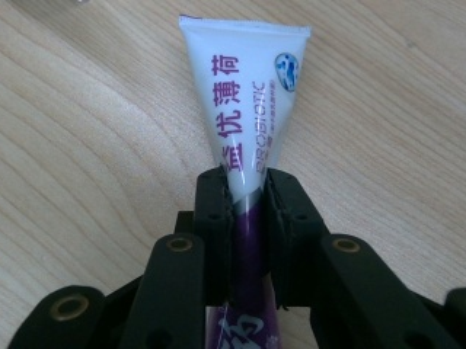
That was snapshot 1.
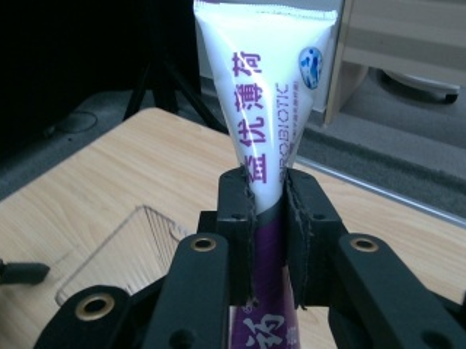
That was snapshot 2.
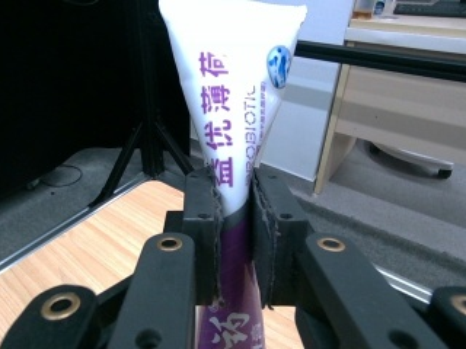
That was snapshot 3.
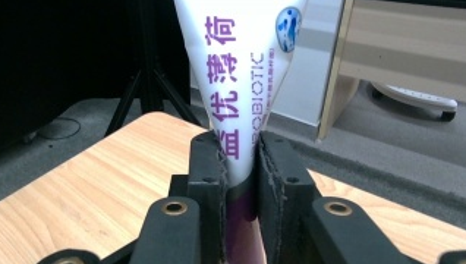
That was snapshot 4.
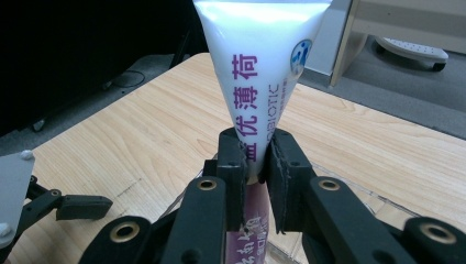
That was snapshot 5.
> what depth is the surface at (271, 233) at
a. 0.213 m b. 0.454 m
a
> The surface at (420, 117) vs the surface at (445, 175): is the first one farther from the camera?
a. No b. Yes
b
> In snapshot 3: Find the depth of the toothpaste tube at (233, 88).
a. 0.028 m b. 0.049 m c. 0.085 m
c
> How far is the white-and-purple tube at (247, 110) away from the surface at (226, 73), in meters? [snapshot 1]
0.012 m
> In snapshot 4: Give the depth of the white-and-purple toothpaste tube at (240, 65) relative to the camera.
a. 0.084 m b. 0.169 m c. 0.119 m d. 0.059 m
a
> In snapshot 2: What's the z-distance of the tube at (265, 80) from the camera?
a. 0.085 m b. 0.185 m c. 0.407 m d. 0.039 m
a
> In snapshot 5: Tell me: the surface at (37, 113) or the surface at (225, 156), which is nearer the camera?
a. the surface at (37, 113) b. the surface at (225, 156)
b
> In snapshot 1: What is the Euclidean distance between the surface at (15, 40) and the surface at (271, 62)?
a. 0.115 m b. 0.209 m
a
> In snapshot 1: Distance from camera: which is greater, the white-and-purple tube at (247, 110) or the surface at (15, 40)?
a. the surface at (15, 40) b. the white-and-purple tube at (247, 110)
a
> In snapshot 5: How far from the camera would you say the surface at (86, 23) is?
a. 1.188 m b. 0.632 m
a
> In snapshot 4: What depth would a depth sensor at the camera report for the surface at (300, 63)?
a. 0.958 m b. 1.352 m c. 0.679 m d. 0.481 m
b
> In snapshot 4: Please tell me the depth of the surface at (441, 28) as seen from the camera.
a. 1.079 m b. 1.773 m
a
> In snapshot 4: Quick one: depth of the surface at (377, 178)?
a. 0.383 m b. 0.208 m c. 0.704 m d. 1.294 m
d
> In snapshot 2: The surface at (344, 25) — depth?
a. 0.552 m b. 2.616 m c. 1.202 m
c
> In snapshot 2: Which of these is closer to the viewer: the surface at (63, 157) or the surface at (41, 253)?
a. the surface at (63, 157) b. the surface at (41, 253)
b
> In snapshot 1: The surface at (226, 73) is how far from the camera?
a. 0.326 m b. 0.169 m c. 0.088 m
c
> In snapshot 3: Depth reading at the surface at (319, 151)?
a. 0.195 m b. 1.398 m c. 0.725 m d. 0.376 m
b
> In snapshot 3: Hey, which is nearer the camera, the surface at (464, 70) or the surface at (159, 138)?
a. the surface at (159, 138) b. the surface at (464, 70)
b
